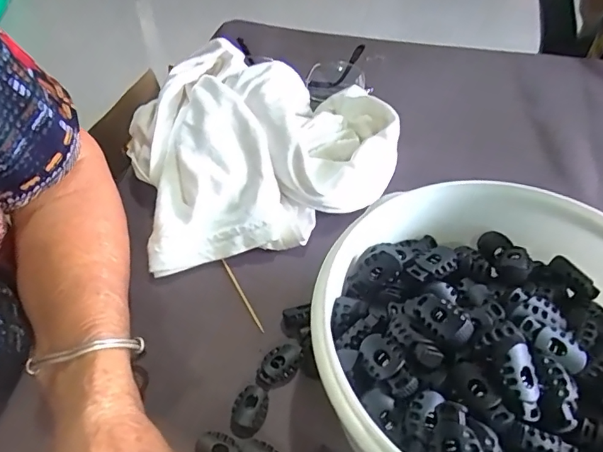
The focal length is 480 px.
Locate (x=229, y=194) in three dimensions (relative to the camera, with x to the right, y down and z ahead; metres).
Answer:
(-0.047, -0.021, 0.311)

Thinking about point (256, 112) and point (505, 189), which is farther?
point (256, 112)

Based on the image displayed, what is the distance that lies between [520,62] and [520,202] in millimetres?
268

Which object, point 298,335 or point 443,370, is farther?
point 298,335

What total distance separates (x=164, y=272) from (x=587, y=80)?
0.412 metres

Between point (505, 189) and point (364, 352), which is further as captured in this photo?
point (505, 189)

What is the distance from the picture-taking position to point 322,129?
347 mm

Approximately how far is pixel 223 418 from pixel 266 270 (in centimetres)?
10.0

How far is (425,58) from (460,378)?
358 millimetres

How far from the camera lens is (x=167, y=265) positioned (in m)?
0.299

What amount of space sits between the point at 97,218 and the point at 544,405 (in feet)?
0.793

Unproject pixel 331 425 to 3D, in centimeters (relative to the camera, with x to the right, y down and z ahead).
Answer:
(1.5, 10.3, 25.0)

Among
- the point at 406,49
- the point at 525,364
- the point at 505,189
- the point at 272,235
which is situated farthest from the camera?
the point at 406,49

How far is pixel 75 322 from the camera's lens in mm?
232

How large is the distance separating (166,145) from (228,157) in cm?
4.6

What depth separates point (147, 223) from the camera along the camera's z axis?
0.346 meters

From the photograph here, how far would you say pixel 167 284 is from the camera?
0.999 feet

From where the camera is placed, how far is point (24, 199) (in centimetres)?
27.6

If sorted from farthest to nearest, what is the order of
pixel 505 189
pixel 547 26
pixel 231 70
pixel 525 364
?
pixel 547 26 > pixel 231 70 > pixel 505 189 > pixel 525 364

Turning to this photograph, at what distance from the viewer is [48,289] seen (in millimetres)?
251

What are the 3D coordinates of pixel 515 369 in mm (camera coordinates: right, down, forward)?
(81, 55, 187)

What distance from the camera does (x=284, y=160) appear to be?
0.314m

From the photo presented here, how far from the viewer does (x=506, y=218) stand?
266 millimetres
